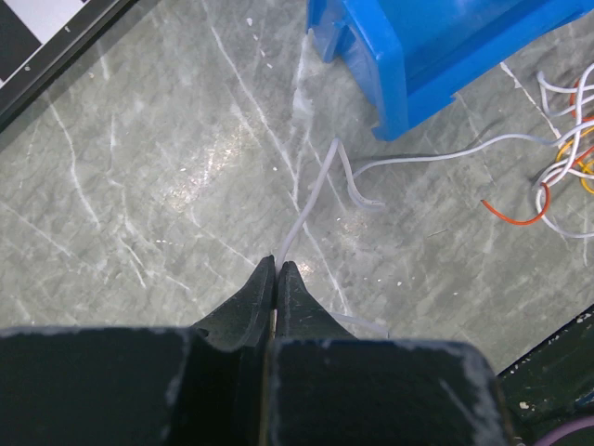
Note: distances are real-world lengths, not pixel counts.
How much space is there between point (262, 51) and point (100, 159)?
0.135 meters

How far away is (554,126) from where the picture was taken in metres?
0.246

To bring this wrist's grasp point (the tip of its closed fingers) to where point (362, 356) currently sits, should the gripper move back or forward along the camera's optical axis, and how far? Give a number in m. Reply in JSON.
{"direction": "back", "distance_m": 0.117}

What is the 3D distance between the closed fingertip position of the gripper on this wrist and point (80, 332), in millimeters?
116

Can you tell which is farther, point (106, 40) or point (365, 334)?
point (365, 334)

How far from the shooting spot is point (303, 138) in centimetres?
25.0

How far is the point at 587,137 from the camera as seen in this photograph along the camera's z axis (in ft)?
0.813

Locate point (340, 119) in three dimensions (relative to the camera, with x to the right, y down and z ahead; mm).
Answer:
(30, -72, 246)

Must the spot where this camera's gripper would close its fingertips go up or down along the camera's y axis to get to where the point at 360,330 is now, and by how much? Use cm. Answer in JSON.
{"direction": "down", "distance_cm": 6.5}

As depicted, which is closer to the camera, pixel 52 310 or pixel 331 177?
pixel 331 177

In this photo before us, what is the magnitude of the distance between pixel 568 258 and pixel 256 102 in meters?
0.255

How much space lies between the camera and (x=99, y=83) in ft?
0.793

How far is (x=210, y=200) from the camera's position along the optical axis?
0.261 metres

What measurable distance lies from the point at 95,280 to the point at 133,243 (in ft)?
0.144

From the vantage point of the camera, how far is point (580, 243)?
26.6 cm

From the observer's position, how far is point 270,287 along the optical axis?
0.366ft

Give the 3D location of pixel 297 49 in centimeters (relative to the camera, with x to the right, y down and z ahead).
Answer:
(0.1, -11.4, 23.6)

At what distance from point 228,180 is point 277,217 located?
0.044m

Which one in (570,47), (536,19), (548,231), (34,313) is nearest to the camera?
(536,19)

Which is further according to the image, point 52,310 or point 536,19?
point 52,310

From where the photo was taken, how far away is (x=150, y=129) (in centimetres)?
24.9

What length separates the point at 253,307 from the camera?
9.4 cm

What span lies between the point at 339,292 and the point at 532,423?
20.2 cm

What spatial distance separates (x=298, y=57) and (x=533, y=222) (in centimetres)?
20.4

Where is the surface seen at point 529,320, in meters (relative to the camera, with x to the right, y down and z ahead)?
(0.183, 0.074, 0.281)

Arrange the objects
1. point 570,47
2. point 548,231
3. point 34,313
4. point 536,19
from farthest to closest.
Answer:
1. point 34,313
2. point 548,231
3. point 570,47
4. point 536,19

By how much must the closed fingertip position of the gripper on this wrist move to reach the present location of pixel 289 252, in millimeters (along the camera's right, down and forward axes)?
(1, 2, 119)
